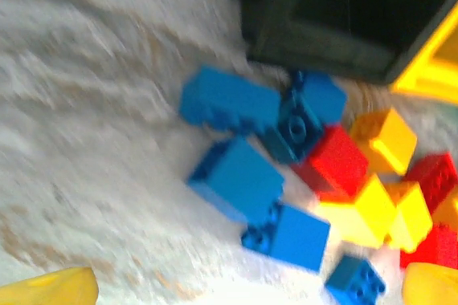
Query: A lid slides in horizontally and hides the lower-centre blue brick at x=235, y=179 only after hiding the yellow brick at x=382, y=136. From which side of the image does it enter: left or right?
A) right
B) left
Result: A
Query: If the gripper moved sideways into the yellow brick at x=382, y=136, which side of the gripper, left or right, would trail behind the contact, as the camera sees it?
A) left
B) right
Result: A
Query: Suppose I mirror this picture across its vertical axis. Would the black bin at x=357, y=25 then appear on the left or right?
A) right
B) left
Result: B
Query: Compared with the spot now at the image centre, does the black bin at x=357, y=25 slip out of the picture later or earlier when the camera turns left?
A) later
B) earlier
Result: B
